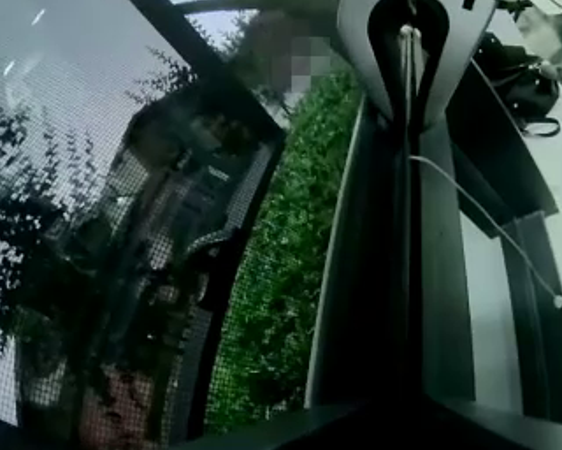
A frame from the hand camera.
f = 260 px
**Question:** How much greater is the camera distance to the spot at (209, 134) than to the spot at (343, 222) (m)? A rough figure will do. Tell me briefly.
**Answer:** 0.39 meters farther.

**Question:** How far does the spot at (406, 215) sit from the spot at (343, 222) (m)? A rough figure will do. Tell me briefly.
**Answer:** Approximately 0.04 meters.

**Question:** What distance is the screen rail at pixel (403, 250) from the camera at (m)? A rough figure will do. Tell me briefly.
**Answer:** Depth: 0.12 meters.

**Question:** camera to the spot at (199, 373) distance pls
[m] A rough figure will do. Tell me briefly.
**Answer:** Roughly 0.37 meters.

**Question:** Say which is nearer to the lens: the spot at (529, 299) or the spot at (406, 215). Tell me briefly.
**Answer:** The spot at (406, 215) is closest.

